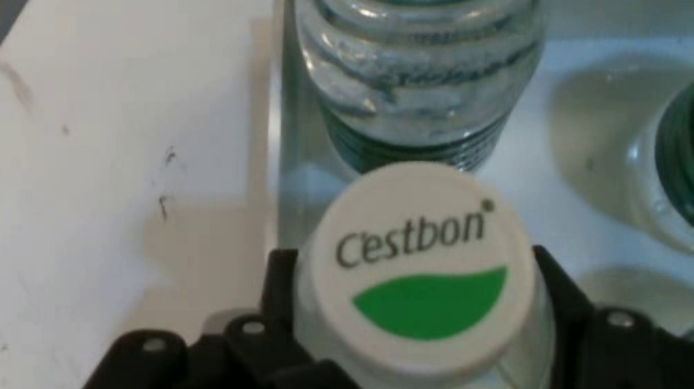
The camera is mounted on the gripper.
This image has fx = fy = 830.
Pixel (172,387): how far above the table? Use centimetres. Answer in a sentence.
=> Its height is 18.0 centimetres.
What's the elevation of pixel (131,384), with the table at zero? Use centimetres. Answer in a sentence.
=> It's 18.8 centimetres up.
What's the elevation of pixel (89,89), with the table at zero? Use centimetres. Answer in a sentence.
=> It's 0.0 centimetres up.
